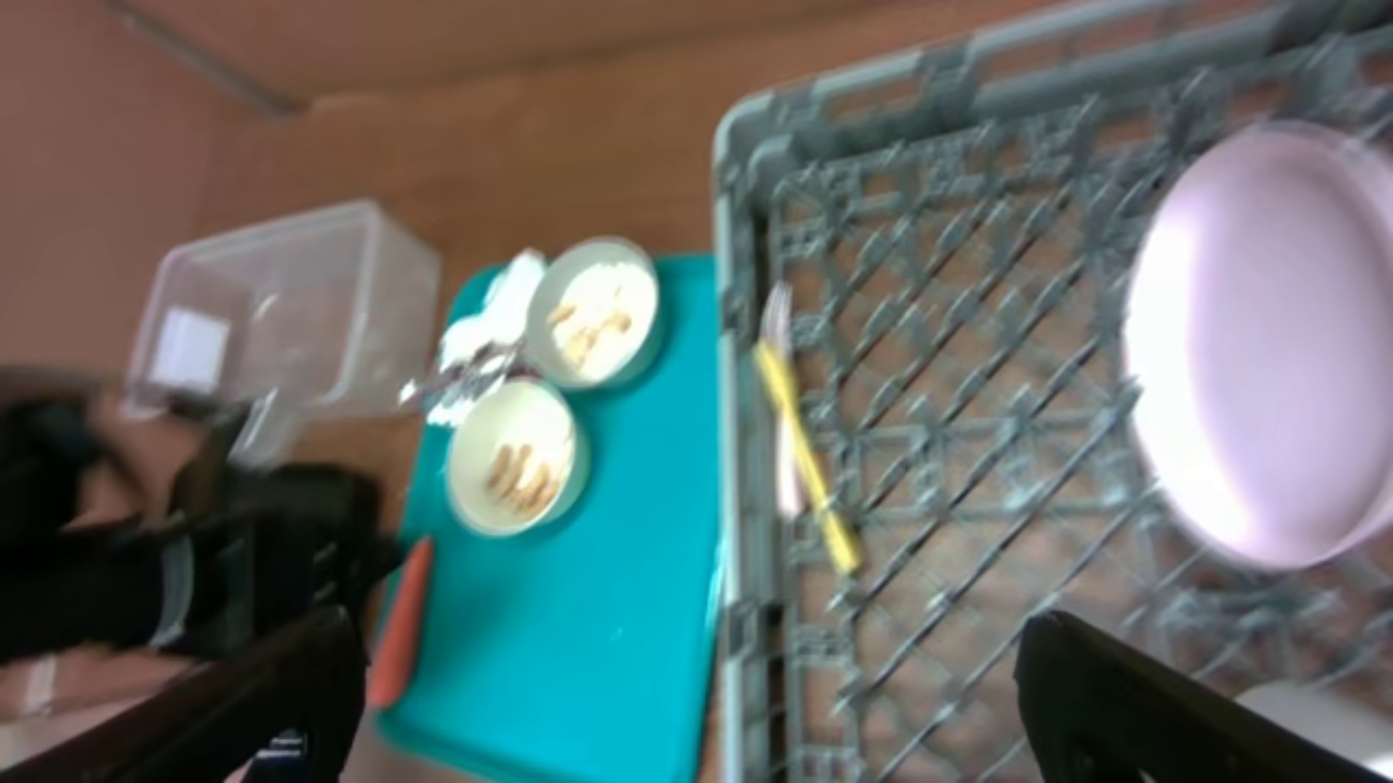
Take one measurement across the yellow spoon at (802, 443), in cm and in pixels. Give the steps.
Physical size ≈ 15.4 cm
Opposite edges: (765, 343), (852, 573)
Size in pixels = √((852 − 765)² + (573 − 343)²) = 246 px
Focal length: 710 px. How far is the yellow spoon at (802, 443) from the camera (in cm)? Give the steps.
Depth = focal length × physical size ÷ size in pixels = 710 × 15.4 ÷ 246 = 44.4 cm
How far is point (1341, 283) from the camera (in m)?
0.277
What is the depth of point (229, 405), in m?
0.385
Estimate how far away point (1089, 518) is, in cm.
40.7
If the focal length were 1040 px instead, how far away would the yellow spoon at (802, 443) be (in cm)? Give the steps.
Depth = focal length × physical size ÷ size in pixels = 1040 × 15.4 ÷ 246 = 65.1 cm
